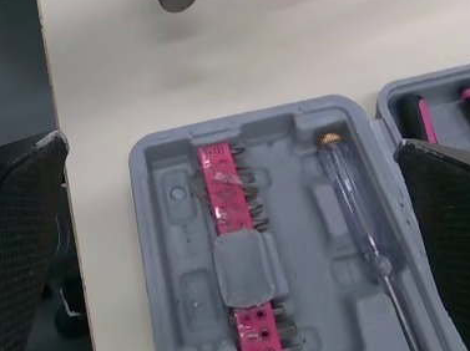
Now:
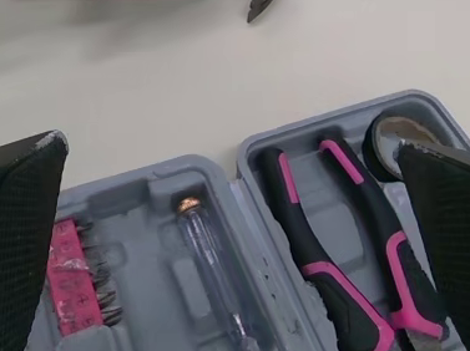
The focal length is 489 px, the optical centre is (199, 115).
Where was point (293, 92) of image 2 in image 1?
[436, 45]
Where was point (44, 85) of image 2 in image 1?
[201, 31]
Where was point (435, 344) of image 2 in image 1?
out of view
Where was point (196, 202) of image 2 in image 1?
[337, 137]
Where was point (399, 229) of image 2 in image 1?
out of view
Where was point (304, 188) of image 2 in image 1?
[443, 134]
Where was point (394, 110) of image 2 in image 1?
out of view
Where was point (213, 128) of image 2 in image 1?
[355, 75]
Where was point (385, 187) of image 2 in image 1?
out of view
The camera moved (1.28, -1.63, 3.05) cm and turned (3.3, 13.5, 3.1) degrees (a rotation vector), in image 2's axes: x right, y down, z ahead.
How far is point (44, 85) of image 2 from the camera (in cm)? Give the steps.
In image 1: (201, 31)
Lens distortion: small
Corrected for the turn = (201, 31) rotated by (-3.3, -13.5, -3.1) degrees = (80, 61)
Disparity in x = 80 - 44 = 36 px
Pixels from centre = 80 - 199 = -119 px
Depth = (focal length * move right - pixels from centre * move ahead) / disparity = (489 * 1.28 - (-119) * 3.05) / 36 = (625.92 - (-362.95)) / 36 = 988.87 / 36 = 27.5 cm
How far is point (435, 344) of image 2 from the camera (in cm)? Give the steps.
In image 1: out of view, so can't triangulate
Estimated depth ≈ 19.5 cm
